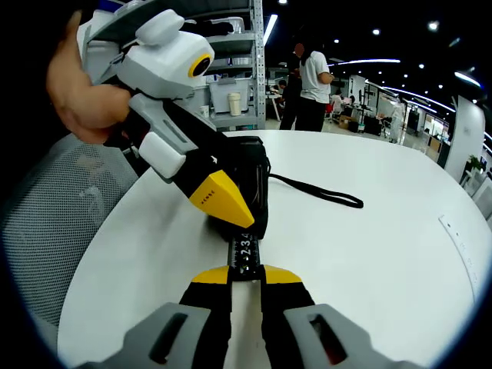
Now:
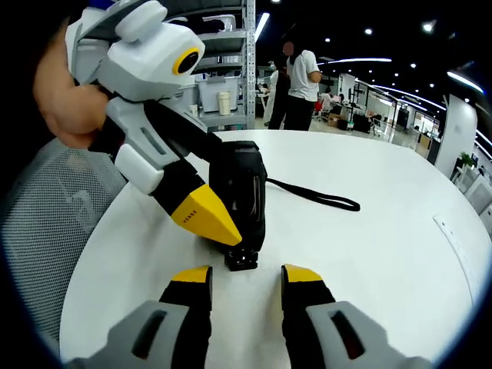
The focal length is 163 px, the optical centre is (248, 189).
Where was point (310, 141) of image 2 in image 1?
[318, 141]
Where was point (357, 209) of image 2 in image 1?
[361, 206]
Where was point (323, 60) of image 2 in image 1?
[333, 61]
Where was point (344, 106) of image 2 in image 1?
[355, 108]
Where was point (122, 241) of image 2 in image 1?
[132, 231]
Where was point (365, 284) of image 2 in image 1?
[365, 279]
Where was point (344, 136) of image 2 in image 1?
[353, 137]
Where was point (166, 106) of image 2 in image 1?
[179, 106]
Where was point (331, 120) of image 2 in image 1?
[342, 122]
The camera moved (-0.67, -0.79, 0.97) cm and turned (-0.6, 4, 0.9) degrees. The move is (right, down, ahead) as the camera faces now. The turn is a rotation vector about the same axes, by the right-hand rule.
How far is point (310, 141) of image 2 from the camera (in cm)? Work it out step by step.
Match in image 1: (318, 141)
Lens distortion: too large to triangulate
Depth by eye: about 41.0 cm
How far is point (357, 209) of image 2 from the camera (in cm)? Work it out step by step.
Match in image 1: (361, 206)
Lens distortion: too large to triangulate
Depth by eye: about 18.6 cm
